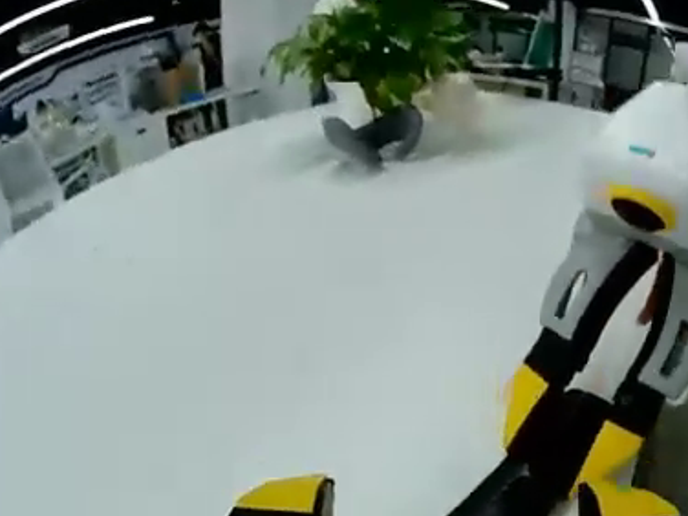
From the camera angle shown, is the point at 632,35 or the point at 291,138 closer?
the point at 291,138

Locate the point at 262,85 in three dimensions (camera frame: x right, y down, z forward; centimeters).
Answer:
(-71.2, -132.7, 278.4)

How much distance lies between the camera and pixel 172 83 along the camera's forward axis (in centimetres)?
257.4

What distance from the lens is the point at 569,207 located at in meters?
0.430

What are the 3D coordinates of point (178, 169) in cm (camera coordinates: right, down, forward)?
(-37.9, -19.5, 79.1)

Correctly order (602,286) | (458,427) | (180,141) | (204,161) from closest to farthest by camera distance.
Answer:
(602,286) < (458,427) < (204,161) < (180,141)

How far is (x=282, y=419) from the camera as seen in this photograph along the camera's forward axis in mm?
223

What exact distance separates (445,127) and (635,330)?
0.525 metres

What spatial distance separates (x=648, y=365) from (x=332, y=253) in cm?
30.3

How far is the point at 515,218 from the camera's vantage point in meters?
0.413

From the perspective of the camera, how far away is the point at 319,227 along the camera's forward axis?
17.33 inches

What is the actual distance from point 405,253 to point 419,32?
423 mm

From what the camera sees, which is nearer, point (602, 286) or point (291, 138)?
point (602, 286)

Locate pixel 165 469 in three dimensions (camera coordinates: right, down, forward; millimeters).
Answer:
(-122, 122, 198)

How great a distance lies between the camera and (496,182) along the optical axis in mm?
517

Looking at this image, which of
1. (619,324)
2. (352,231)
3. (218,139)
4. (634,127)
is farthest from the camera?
(218,139)

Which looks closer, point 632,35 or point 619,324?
point 619,324

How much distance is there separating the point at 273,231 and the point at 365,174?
197 millimetres

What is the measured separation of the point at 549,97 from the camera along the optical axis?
1465 millimetres

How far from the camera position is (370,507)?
0.166 metres

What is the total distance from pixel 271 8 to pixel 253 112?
84.6cm

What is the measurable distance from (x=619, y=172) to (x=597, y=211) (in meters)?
0.036

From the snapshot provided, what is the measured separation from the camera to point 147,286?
1.263 feet
